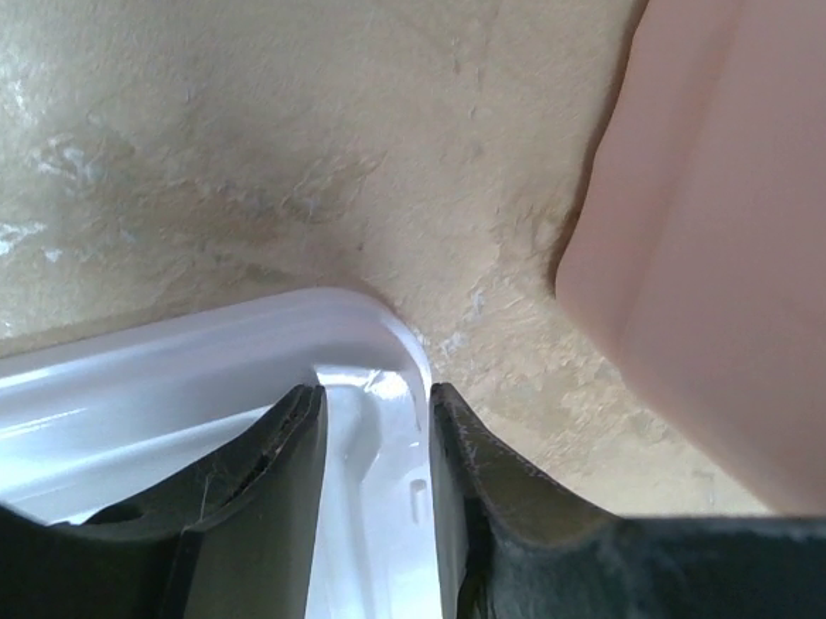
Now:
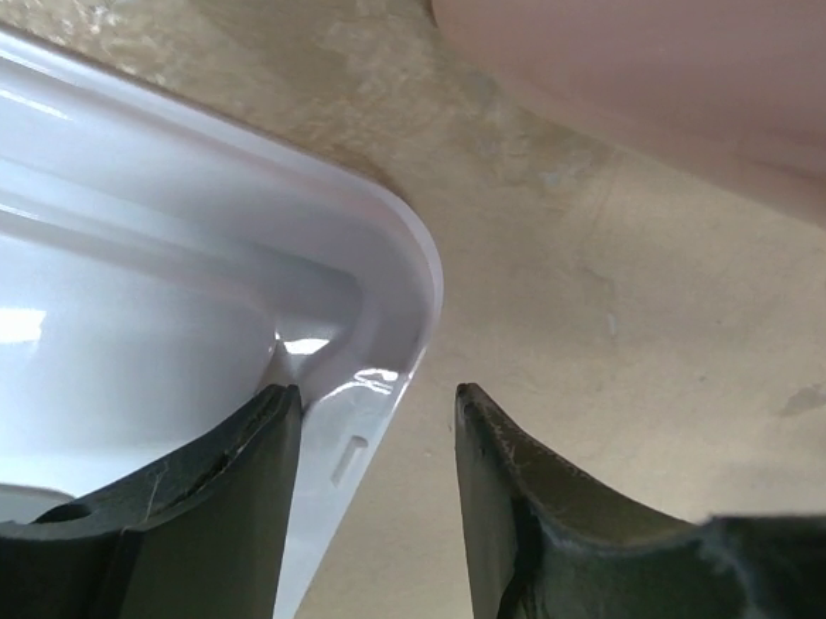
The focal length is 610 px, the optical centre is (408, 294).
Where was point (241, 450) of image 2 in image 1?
on the gripper
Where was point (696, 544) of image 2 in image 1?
on the gripper
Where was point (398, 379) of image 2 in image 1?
hidden
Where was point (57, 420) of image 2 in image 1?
out of view
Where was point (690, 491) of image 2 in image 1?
hidden
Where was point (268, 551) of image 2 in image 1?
on the gripper
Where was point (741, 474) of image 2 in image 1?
hidden
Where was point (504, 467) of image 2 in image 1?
on the gripper
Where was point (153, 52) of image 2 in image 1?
hidden
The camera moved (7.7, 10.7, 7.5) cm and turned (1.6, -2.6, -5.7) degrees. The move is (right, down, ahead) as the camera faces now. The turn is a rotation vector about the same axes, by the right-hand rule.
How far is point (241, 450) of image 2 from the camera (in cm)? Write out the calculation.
Same point in image 1: it moves with the camera, so can't triangulate
Estimated depth ≈ 9.7 cm
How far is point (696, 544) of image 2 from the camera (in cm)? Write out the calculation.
Same point in image 1: it moves with the camera, so can't triangulate
Estimated depth ≈ 3.6 cm
